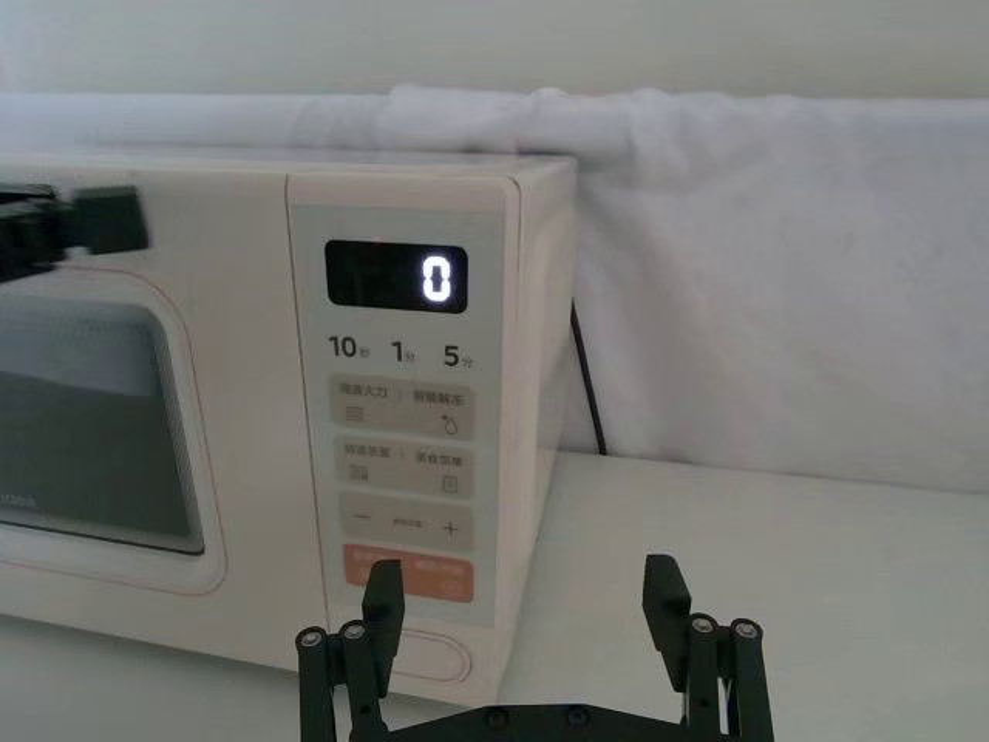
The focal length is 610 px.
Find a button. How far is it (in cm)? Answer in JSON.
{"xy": [368, 517], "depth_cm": 25.4}
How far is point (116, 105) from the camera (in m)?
0.52
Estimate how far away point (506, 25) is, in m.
0.52
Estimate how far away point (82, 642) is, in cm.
33.2
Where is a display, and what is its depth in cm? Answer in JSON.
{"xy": [368, 274], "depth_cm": 21.6}
